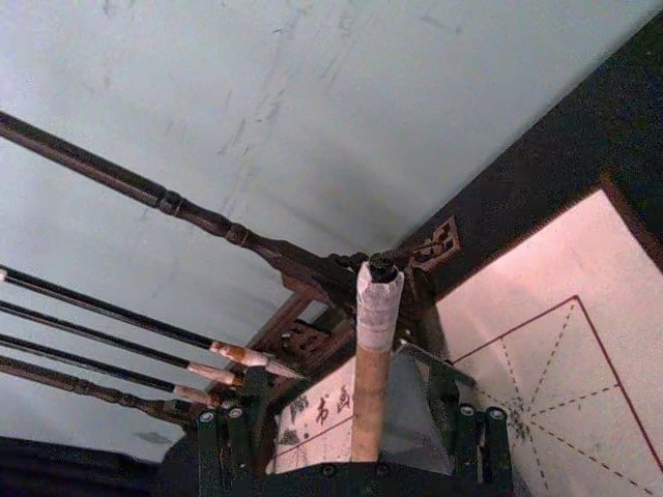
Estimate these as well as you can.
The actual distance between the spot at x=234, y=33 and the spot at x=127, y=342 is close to 23 cm.
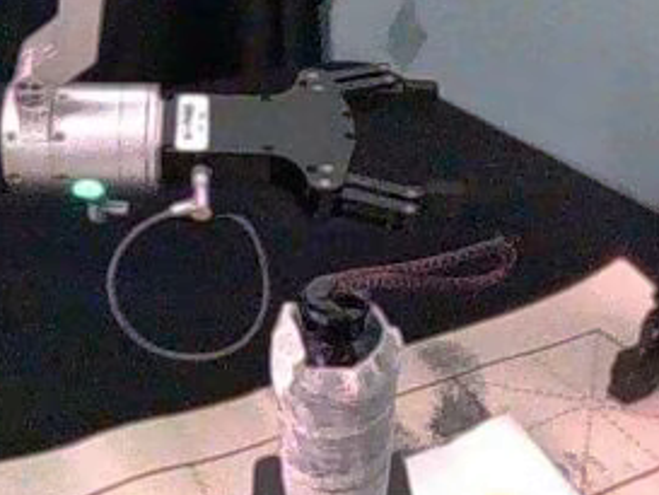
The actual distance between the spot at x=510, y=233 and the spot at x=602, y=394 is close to 18 cm.
